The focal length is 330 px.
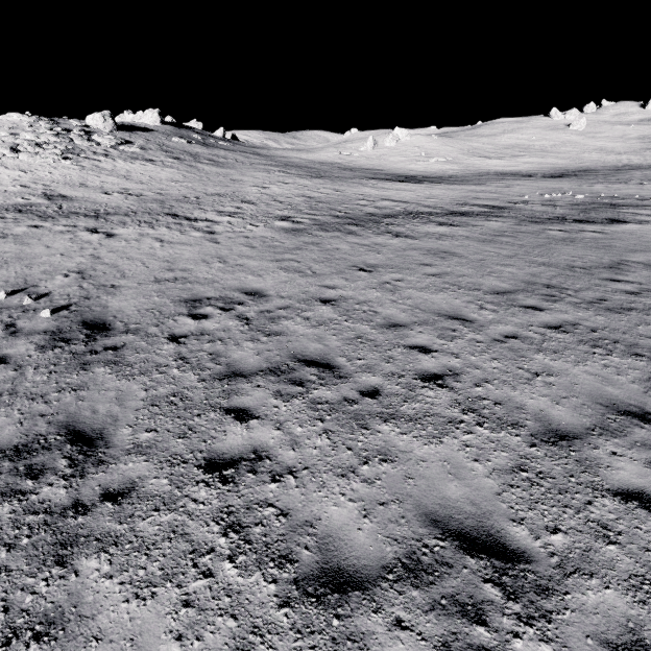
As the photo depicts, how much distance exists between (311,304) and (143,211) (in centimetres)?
1630

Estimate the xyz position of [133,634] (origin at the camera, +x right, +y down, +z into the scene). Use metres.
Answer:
(-1.85, 2.97, 3.19)

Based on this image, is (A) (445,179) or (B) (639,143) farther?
(B) (639,143)

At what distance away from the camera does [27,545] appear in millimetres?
3897

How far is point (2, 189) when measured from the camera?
22.6 meters

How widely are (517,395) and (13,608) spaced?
292 inches

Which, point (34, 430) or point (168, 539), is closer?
point (168, 539)

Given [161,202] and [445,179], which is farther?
[445,179]

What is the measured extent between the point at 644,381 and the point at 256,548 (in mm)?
7578

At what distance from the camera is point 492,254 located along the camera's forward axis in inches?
528

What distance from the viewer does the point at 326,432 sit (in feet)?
17.7

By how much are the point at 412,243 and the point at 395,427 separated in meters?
11.0

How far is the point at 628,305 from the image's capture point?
9.33 meters

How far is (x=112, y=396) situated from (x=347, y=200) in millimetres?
21270

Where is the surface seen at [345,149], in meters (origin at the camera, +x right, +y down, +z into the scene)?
(3.77, -32.73, 62.36)

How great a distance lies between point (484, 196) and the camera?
26410 mm

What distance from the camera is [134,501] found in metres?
4.37

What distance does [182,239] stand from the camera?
15.5 meters

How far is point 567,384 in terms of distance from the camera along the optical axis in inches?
251

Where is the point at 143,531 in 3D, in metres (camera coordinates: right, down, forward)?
(-2.21, 2.50, 4.03)

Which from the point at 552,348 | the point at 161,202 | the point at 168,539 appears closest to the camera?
the point at 168,539

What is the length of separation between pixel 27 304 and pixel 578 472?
43.9ft

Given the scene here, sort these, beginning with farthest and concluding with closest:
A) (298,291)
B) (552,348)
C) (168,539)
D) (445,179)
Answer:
(445,179) → (298,291) → (552,348) → (168,539)
